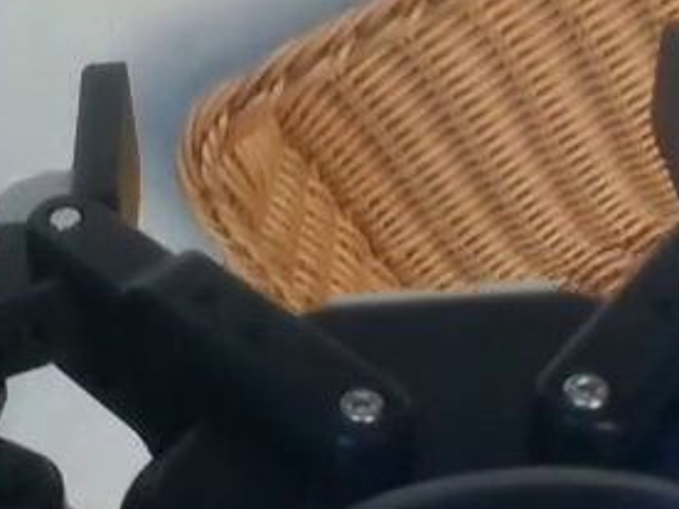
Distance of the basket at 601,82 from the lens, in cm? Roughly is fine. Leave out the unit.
54
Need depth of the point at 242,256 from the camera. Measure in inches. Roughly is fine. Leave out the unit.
20
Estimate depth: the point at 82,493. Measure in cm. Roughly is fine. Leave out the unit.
64
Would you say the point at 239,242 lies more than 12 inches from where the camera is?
yes
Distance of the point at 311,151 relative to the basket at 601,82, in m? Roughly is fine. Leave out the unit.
0.10
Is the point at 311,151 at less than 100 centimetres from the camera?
yes
